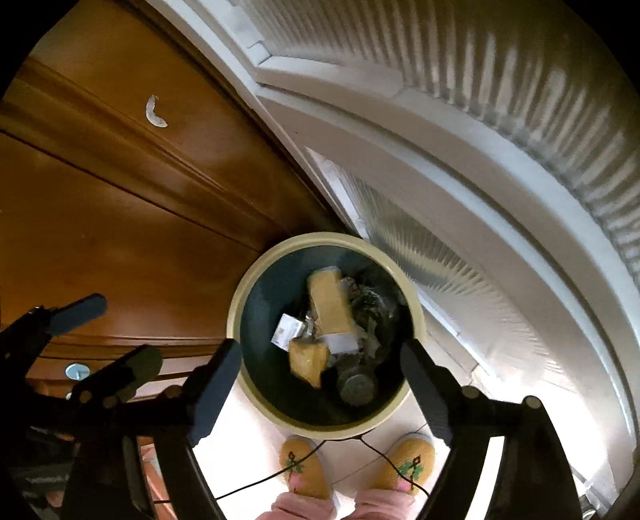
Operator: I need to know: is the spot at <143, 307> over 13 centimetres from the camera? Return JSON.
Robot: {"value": true}
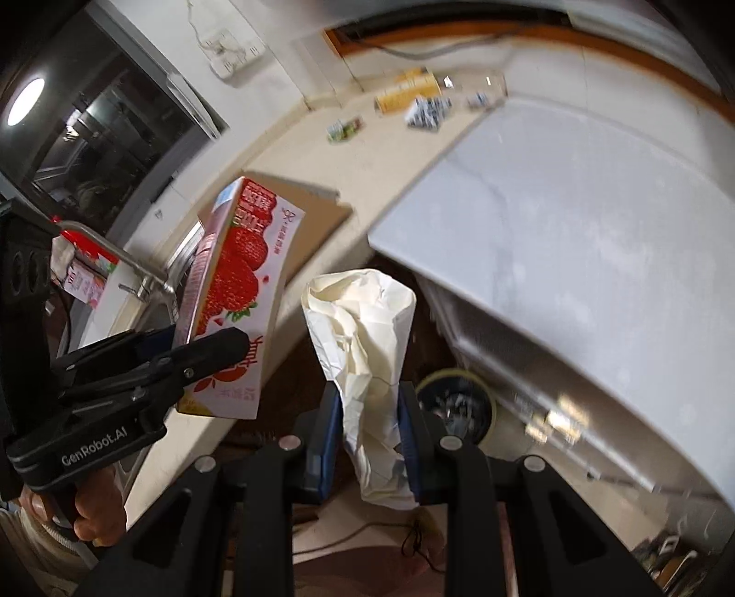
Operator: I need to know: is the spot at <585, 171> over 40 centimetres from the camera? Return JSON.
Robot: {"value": false}
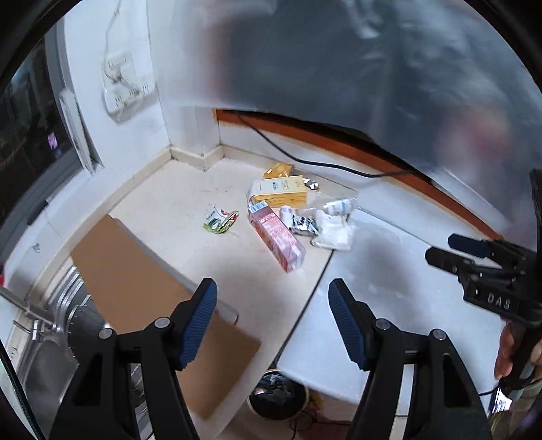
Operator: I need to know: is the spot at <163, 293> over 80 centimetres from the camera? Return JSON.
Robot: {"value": false}
